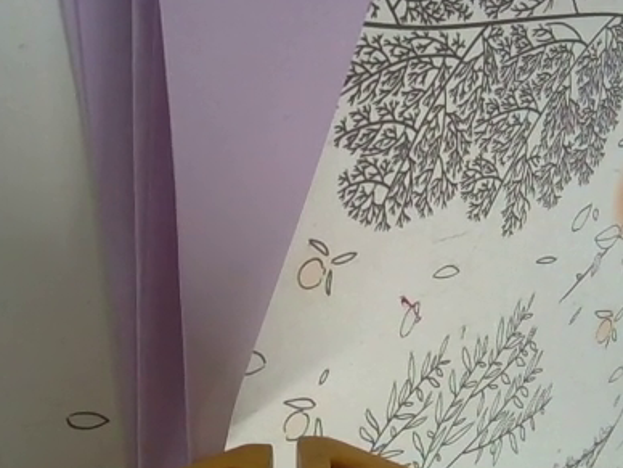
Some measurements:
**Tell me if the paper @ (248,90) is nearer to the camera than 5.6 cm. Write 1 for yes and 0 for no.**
0

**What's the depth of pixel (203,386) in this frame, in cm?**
9.4 cm

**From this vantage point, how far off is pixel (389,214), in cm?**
11.2 cm

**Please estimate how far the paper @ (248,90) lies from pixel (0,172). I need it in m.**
0.034 m

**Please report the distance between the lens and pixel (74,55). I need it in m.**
0.071 m

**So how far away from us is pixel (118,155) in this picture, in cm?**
7.7 cm

